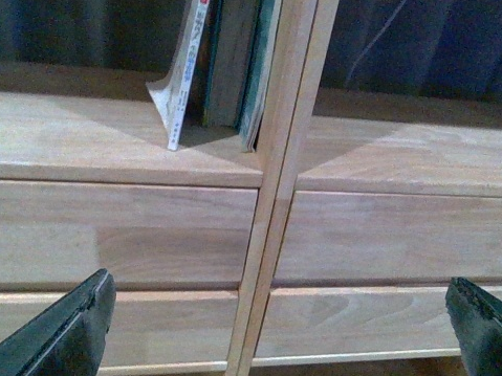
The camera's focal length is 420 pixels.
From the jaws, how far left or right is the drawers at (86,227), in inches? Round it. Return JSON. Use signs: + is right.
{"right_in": -7}
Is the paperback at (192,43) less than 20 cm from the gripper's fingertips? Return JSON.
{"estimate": false}
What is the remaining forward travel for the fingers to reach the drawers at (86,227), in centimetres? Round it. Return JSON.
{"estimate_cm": 28}
